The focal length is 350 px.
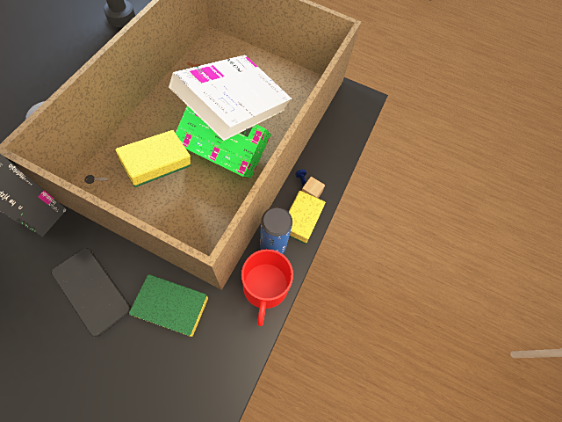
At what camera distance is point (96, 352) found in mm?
596

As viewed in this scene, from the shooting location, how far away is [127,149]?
2.092 ft

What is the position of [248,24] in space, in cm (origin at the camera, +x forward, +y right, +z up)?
(86.3, -8.0, 46.5)

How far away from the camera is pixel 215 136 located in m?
0.69

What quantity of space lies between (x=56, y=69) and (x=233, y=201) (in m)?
0.56

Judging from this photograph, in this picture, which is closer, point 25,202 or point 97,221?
point 25,202

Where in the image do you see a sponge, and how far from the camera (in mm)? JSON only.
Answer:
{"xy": [305, 215], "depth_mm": 692}

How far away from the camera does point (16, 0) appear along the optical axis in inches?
36.27

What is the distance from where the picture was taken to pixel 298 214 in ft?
2.27

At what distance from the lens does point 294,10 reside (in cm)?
77.5

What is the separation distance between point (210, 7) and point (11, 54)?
0.50 meters

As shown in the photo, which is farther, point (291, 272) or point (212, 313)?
point (212, 313)

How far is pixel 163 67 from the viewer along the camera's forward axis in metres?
0.83

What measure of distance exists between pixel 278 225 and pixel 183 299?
0.22m

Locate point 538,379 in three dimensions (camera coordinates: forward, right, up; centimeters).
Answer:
(151.1, 112.3, -73.3)

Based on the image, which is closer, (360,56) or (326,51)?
(326,51)

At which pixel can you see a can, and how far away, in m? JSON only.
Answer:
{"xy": [275, 229], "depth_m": 0.568}

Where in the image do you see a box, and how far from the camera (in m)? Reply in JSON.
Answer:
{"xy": [219, 151], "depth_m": 0.693}

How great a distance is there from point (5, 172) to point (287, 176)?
49.5 cm

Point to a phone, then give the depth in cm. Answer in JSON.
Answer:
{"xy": [90, 292], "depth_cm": 62.7}

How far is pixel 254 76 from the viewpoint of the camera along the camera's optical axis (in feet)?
2.19
